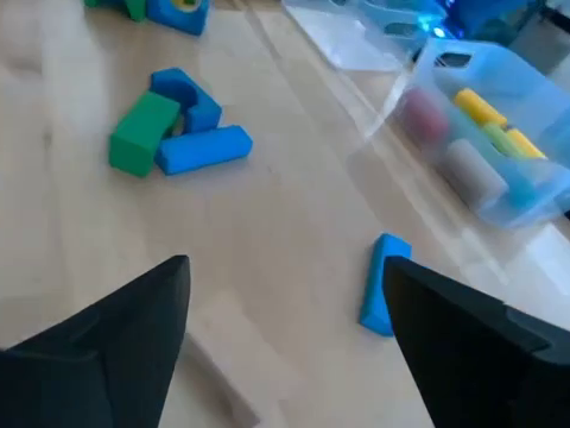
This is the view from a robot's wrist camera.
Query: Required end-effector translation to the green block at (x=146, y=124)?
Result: 0.085 m left, 0.019 m up and 0.183 m forward, gripper frame.
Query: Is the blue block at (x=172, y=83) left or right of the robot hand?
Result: Left, judging by the image.
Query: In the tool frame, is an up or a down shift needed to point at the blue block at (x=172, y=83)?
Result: In the gripper's frame, pointing straight at the blue block at (x=172, y=83) requires the gripper to move up.
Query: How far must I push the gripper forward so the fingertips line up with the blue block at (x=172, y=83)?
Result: 0.236 m or so.
